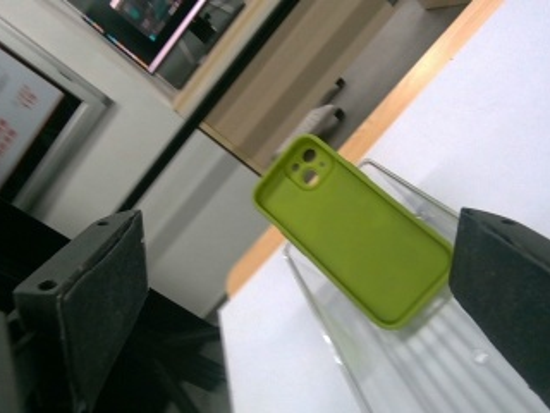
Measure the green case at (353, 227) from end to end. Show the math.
Real size ≈ 15.2 cm
Endpoints: (281, 157), (428, 299)
Size in pixels = √((428 − 281)² + (299 − 157)²) = 204 px
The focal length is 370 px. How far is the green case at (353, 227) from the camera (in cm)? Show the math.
Depth = focal length × real size / size in pixels = 370 × 15.2 / 204 = 27.6 cm
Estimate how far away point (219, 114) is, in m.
1.40
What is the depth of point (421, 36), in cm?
177.5
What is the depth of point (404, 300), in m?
0.26
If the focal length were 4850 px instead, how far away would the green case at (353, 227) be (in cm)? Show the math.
Depth = focal length × real size / size in pixels = 4850 × 15.2 / 204 = 361.4 cm
